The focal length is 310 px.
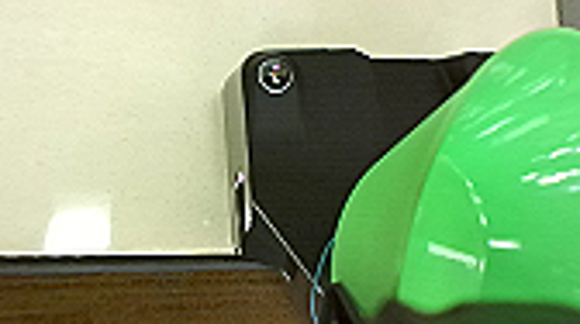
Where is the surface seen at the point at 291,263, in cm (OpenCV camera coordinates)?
(0.2, 13.7, 42.1)

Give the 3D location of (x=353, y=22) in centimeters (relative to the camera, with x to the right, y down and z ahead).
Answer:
(18.4, -40.4, 90.2)

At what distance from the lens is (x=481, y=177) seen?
186mm

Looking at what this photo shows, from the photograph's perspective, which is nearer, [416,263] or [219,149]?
[416,263]

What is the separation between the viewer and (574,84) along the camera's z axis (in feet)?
0.571

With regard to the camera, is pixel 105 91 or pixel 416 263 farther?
pixel 105 91

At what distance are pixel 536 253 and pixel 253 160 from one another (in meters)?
0.344

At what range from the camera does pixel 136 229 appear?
69.9cm

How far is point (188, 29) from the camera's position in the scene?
78.6 cm

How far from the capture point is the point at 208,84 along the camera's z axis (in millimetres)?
771

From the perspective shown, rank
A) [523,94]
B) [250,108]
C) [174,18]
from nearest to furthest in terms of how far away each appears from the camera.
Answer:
1. [523,94]
2. [250,108]
3. [174,18]

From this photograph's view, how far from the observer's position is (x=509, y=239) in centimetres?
18.3

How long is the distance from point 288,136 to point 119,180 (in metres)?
0.448

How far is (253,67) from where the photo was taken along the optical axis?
47.9cm

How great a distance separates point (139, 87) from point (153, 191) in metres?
0.247

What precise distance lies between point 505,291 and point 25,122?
2.888ft

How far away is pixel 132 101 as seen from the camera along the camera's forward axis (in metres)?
0.730
